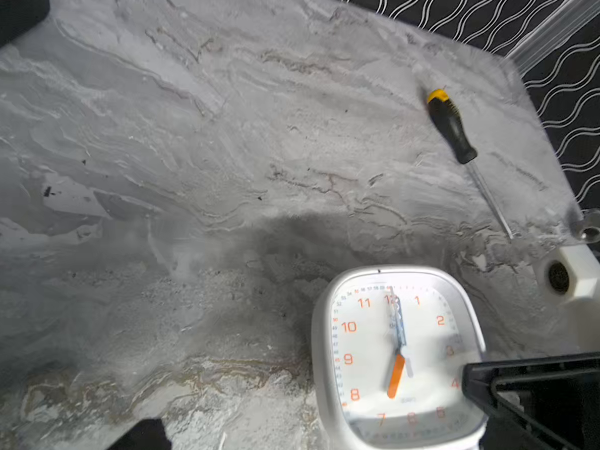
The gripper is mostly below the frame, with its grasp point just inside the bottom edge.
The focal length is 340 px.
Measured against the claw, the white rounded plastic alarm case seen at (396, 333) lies right.
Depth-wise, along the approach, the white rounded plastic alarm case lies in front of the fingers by 9.3 cm.
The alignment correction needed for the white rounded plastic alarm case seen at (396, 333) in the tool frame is 4.0 cm to the right and 4.1 cm down.
